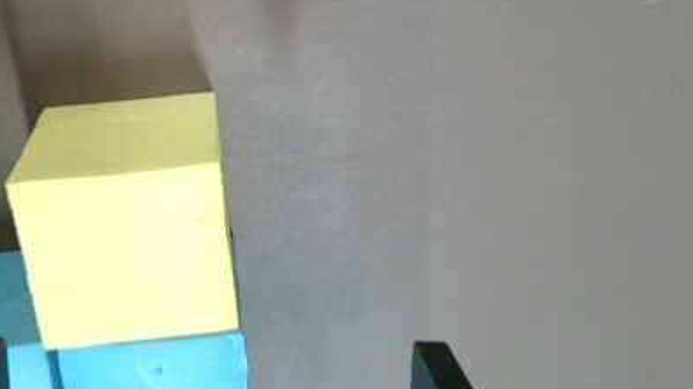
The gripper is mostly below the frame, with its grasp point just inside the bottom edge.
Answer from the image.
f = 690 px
Q: whats the distance to the yellow block at (x=127, y=215) from the gripper fingers
Report lengths in metres. Round it. Leave out the unit.
A: 0.05
